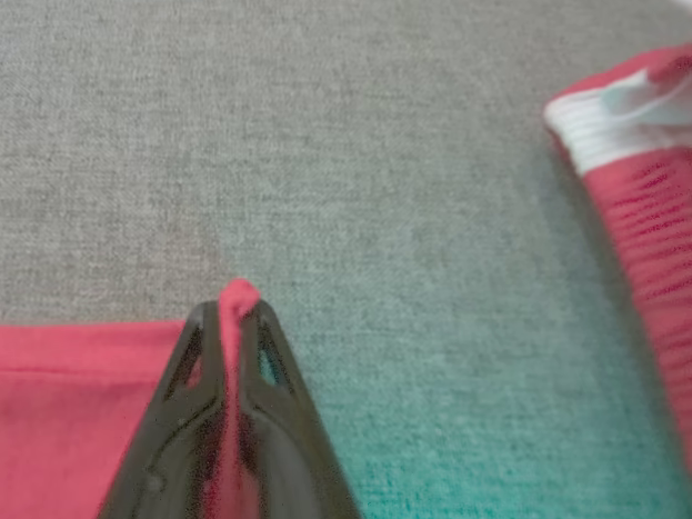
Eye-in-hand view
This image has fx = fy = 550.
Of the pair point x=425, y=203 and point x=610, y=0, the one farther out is point x=610, y=0.
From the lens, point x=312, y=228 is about 0.117 metres away.
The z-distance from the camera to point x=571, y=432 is 0.109 metres.
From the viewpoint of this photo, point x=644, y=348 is 0.120 metres away.
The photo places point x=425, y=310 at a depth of 0.113 metres.
